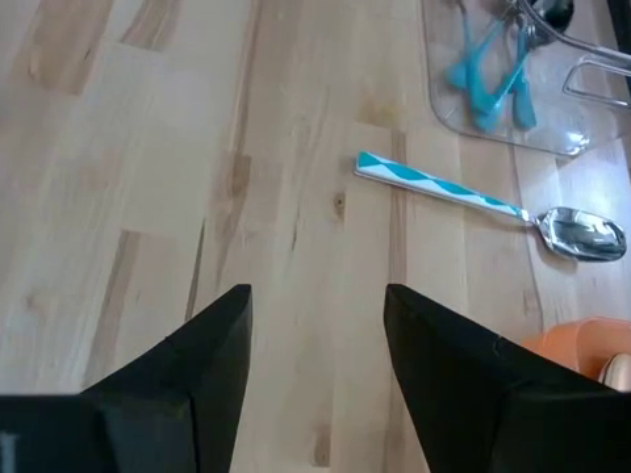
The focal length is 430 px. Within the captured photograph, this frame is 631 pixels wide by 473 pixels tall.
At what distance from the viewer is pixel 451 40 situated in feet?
1.204

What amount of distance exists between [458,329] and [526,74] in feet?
1.209

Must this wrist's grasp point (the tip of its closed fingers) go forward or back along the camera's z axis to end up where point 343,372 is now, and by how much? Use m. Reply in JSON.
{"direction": "forward", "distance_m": 0.136}

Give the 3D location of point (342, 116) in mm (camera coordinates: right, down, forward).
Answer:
(19, -86, 306)

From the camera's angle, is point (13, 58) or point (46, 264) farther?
point (13, 58)

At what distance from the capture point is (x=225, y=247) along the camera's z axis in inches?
9.80

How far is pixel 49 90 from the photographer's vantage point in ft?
0.817

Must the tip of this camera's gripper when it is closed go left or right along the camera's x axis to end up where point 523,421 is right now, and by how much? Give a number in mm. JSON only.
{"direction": "right", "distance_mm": 25}

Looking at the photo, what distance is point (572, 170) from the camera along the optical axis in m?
0.356

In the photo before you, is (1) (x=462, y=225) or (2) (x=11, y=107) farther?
(1) (x=462, y=225)

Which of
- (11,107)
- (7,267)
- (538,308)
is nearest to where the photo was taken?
(7,267)

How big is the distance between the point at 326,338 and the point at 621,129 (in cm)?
33.5

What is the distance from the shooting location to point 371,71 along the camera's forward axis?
12.96 inches

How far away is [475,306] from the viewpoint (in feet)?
0.937

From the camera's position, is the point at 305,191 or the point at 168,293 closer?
the point at 168,293

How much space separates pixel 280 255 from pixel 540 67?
0.992 ft

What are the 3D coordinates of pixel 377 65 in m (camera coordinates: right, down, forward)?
(0.048, -0.133, 0.333)

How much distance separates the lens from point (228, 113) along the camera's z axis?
11.02 inches

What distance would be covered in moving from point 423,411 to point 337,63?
0.286m

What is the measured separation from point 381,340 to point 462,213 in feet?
0.369

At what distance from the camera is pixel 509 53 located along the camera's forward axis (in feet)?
1.250

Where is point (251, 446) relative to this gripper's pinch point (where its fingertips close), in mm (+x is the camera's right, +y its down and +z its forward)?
(-36, 90, 108)

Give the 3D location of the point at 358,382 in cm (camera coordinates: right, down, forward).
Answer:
(2.4, 8.3, 24.6)

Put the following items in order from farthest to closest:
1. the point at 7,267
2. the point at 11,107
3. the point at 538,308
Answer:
the point at 538,308 → the point at 11,107 → the point at 7,267

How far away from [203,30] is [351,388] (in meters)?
0.258

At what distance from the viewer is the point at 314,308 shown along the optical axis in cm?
25.3

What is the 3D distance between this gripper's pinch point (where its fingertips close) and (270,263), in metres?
0.148
